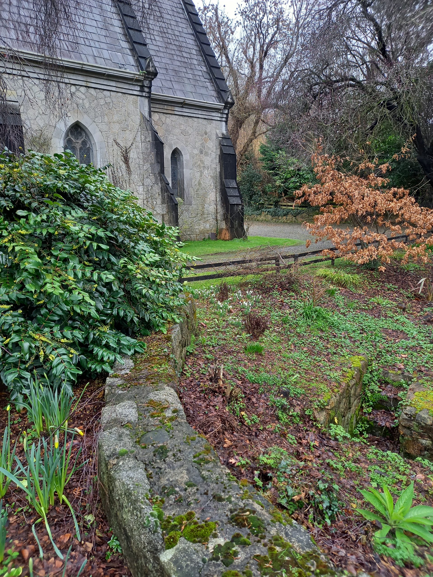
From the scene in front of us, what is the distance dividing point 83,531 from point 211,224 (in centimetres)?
1394

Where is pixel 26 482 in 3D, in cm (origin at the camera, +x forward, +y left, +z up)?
(207, 106, -108)

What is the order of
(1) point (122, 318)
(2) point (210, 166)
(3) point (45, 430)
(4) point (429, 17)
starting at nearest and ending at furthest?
(3) point (45, 430), (1) point (122, 318), (4) point (429, 17), (2) point (210, 166)

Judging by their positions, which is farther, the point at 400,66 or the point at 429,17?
the point at 400,66

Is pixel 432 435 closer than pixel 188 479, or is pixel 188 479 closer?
pixel 188 479

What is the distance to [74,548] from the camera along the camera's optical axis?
1911 mm

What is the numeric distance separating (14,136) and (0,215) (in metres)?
4.75

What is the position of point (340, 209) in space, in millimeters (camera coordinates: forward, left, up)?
(8289, -2760, 1764)

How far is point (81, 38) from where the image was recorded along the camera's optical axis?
10984 millimetres

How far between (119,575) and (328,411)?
273 centimetres

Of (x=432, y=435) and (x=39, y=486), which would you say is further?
(x=432, y=435)

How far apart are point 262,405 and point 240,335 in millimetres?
1674

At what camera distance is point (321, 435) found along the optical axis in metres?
3.71

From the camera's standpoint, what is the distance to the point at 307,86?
37.2 feet

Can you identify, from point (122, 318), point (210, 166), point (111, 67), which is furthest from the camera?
point (210, 166)

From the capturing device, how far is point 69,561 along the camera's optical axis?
71.6 inches

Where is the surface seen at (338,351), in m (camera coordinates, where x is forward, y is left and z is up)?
(5.23, -1.72, -0.89)

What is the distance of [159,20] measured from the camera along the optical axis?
13.8 m

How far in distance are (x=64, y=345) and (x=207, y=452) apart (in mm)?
1460

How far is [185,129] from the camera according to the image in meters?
14.4

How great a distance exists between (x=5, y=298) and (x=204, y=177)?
13.2m

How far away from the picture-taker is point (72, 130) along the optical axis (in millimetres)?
11336

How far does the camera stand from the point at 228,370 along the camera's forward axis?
4.41 m
